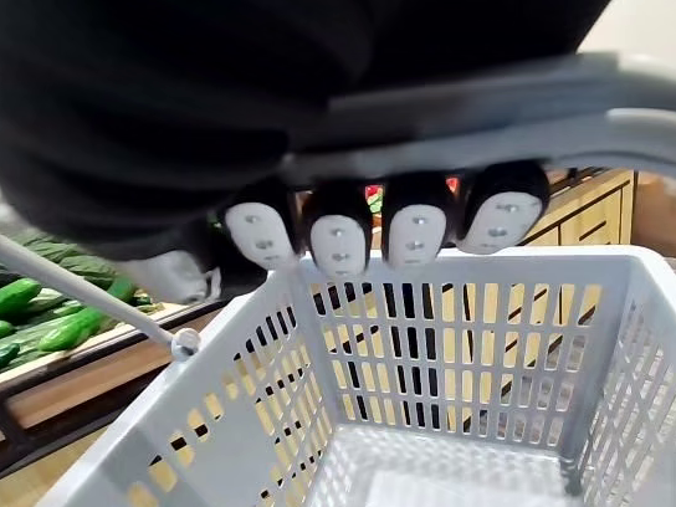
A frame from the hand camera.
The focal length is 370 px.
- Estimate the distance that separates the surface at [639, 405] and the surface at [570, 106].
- Approx. 22.1 cm.
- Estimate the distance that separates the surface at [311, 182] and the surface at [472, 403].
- Approx. 29.6 cm.
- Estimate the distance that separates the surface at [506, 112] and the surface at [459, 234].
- Approx. 3.2 cm.
